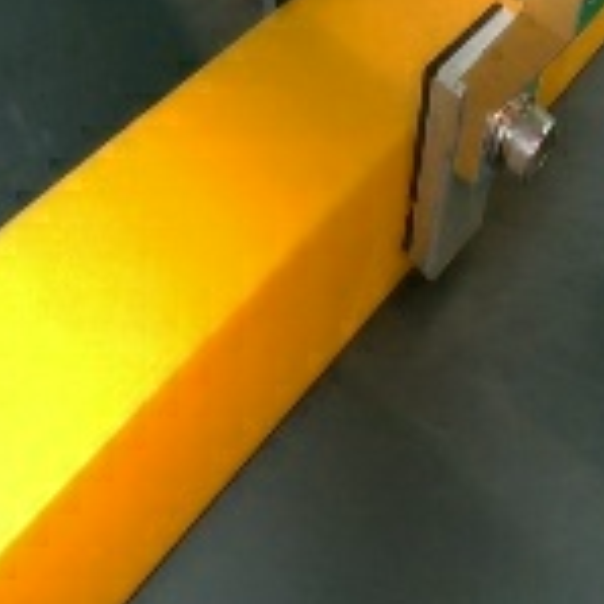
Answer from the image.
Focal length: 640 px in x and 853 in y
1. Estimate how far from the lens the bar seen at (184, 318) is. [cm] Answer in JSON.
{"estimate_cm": 9.5}
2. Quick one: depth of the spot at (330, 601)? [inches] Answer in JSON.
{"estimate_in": 4.5}
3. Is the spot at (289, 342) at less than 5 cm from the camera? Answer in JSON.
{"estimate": false}
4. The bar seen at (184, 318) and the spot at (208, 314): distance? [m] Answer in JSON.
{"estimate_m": 0.004}
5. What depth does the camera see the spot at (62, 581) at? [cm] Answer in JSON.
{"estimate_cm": 9.5}
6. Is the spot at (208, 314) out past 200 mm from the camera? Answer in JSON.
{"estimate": false}
